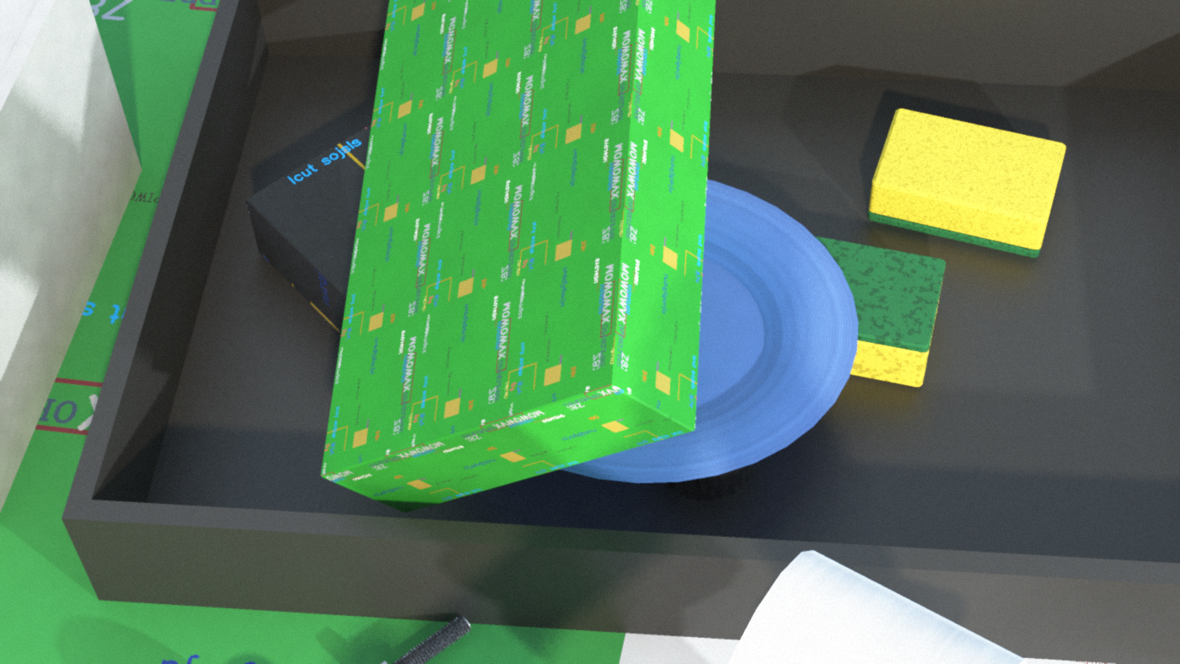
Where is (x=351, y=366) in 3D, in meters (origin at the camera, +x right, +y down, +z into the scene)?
(-0.113, 0.017, 0.888)

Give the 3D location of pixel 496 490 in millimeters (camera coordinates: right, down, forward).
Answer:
(-48, 81, 963)

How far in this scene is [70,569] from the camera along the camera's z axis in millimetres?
944

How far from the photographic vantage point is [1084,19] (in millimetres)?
1090

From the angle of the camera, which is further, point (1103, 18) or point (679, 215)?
point (1103, 18)

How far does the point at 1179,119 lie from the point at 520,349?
504mm

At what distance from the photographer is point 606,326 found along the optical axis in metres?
0.777

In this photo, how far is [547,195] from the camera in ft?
2.748

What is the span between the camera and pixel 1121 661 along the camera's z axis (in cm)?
89.4

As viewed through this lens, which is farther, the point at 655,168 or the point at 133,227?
the point at 133,227

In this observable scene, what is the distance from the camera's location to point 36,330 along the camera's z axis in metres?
0.987

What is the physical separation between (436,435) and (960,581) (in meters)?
0.246

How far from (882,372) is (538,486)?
0.192 meters

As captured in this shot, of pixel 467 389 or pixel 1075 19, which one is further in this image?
pixel 1075 19

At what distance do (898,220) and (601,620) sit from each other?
307mm

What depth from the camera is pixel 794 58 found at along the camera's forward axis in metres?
1.133

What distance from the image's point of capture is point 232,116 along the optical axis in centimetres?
109.0

